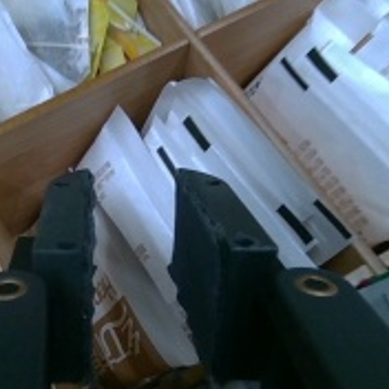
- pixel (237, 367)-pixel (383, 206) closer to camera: pixel (237, 367)
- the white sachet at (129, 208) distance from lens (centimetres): 12.5
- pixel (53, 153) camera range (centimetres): 13.0
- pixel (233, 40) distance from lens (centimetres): 13.2
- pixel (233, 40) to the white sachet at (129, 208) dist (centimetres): 5.3
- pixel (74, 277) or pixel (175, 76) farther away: pixel (175, 76)
